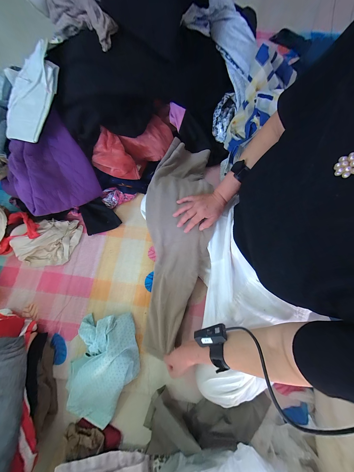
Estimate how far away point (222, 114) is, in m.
0.60
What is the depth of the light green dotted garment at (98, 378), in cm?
46.8
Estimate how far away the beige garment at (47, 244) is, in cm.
58.3
